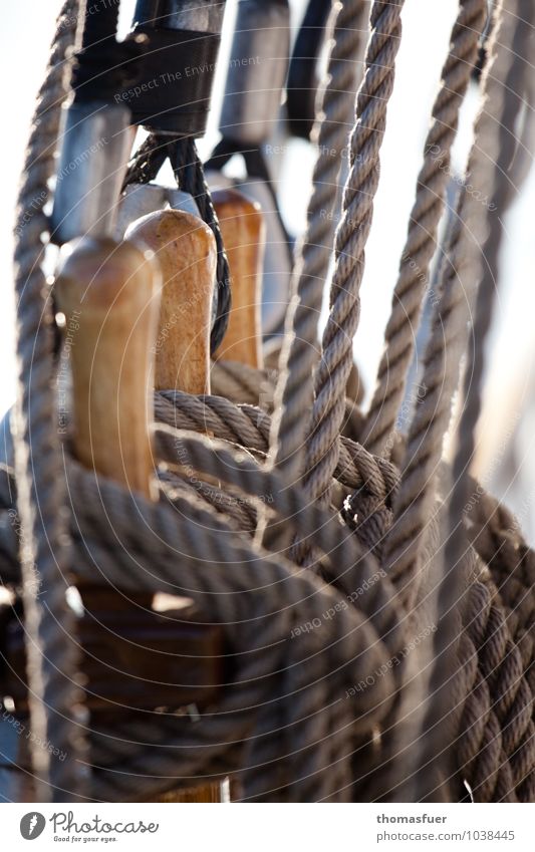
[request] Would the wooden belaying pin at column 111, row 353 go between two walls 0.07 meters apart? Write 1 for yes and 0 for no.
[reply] 1
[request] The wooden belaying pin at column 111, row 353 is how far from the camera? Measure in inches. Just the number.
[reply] 29.8
